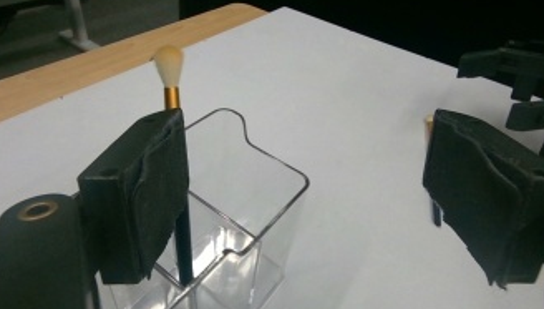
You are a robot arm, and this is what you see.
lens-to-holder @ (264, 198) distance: 20.4 centimeters
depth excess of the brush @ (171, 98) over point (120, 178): 9.3 centimeters
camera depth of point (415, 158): 34.6 centimeters
